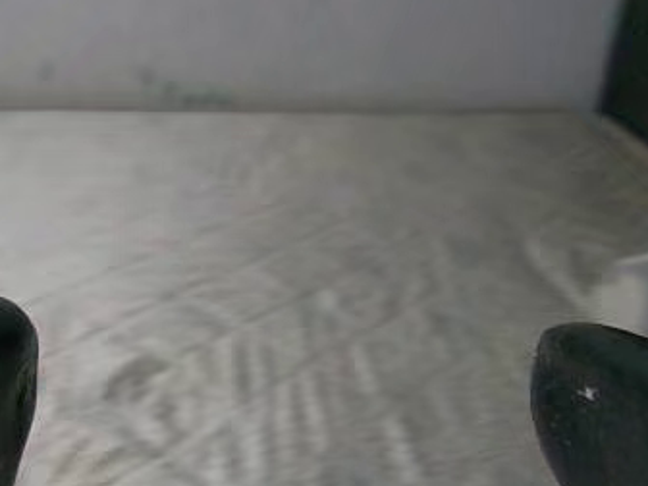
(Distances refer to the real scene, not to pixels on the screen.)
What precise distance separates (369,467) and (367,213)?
494 mm

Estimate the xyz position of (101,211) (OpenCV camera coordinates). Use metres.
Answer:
(-0.296, -0.042, 1.033)

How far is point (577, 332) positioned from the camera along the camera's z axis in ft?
0.316

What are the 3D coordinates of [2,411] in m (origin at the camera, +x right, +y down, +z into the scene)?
(-0.036, 0.019, 0.085)

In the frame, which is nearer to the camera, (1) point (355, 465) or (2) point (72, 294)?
(1) point (355, 465)

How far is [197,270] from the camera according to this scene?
2.982 feet

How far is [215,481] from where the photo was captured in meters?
0.614

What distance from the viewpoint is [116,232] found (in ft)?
3.211

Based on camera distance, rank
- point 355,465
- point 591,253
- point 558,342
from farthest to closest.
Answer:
point 591,253 → point 355,465 → point 558,342

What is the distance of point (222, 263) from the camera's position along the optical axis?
3.058 feet

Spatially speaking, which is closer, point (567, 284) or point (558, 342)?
point (558, 342)

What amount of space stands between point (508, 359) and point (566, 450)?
0.731 metres

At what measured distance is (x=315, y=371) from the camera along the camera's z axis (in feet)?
2.485

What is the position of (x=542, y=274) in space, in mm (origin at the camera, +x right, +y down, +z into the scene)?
(259, 40, 968)

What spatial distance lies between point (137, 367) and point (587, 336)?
68.3 centimetres

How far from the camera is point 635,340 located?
91 millimetres

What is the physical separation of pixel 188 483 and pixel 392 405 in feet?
0.678

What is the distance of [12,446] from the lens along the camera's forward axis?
90mm

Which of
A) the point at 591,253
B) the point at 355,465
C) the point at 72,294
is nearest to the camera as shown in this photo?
the point at 355,465

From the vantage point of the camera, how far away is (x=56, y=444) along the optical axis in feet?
2.080

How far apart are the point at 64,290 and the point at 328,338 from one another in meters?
0.299

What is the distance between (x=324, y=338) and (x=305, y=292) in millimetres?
93
